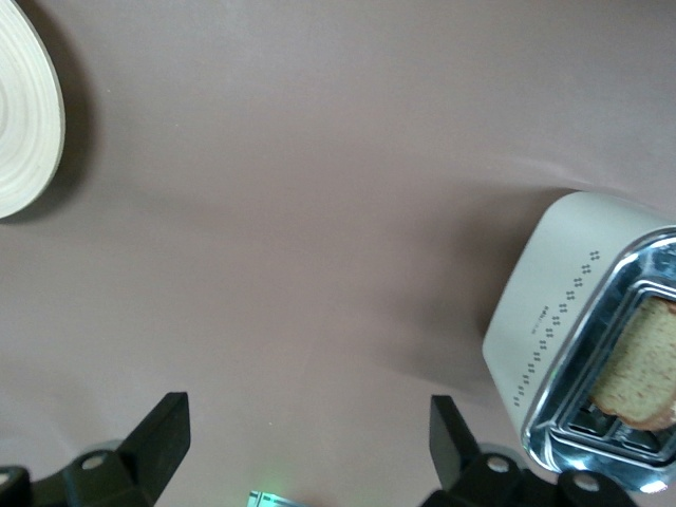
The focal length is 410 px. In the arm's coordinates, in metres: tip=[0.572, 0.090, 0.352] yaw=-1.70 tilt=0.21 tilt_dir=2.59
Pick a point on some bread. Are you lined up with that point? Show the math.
Bread: pixel (635, 388)
Spot straight below the gripper: (353, 216)
Error right in the image ≈ 0.239 m
Error up in the image ≈ -0.100 m
Image right, in the arm's axes = (cos(yaw), sin(yaw)) = (cos(-1.70), sin(-1.70)) = (-0.129, -0.992)
Image up, in the arm's axes = (-sin(yaw), cos(yaw)) = (0.992, -0.129)
Move = error right × image right + error up × image up = 0.239 × (-0.129, -0.992) + (-0.100) × (0.992, -0.129) = (-0.130, -0.224) m
Target = tip + move = (0.572, 0.090) + (-0.130, -0.224) = (0.442, -0.134) m
Distance to move = √((-0.130)² + (-0.224)²) = 0.259 m
Lined up (within 0.02 m)? 0.259 ≥ 0.02, so no
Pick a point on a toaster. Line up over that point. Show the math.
Toaster: pixel (599, 252)
Spot straight below the gripper: (353, 216)
Error right in the image ≈ 0.216 m
Error up in the image ≈ 0.002 m
Image right, in the arm's axes = (cos(yaw), sin(yaw)) = (cos(-1.70), sin(-1.70)) = (-0.129, -0.992)
Image up, in the arm's axes = (-sin(yaw), cos(yaw)) = (0.992, -0.129)
Move = error right × image right + error up × image up = 0.216 × (-0.129, -0.992) + 0.002 × (0.992, -0.129) = (-0.026, -0.215) m
Target = tip + move = (0.572, 0.090) + (-0.026, -0.215) = (0.546, -0.125) m
Distance to move = √((-0.026)² + (-0.215)²) = 0.217 m
Already lined up (within 0.02 m)? 0.217 ≥ 0.02, so no
